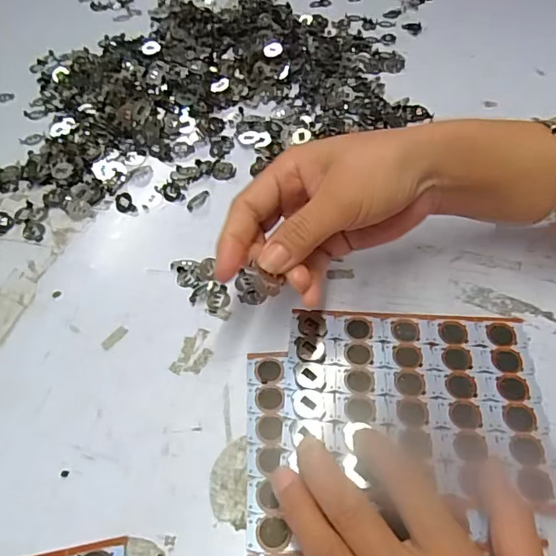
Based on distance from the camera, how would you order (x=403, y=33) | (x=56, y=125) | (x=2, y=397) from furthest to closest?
(x=403, y=33) → (x=56, y=125) → (x=2, y=397)

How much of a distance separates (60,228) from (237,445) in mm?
232

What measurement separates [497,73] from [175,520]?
1.674ft

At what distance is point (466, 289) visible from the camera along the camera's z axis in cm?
34.7

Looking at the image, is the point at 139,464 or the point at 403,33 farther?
the point at 403,33

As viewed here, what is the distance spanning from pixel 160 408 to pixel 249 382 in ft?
0.18

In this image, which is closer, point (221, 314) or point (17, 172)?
point (221, 314)

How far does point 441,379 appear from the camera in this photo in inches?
11.81

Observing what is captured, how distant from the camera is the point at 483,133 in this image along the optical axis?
0.29 metres

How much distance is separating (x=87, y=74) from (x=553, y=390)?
1.612 feet

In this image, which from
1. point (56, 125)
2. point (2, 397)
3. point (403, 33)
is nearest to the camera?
point (2, 397)

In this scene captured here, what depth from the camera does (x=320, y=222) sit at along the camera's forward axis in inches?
10.62

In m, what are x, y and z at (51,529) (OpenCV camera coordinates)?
(-0.119, 0.132, 0.263)

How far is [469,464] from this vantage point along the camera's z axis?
27.1 cm

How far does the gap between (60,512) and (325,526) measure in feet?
0.48

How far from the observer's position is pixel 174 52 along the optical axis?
0.52 meters

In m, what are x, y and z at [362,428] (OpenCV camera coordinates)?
(0.048, 0.085, 0.280)

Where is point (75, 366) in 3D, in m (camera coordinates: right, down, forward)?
(-0.130, 0.057, 0.323)

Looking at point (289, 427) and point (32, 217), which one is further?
point (32, 217)

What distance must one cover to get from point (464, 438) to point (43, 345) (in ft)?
0.89

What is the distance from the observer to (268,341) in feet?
1.06

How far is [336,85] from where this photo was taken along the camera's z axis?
48.6 centimetres

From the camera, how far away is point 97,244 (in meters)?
0.39
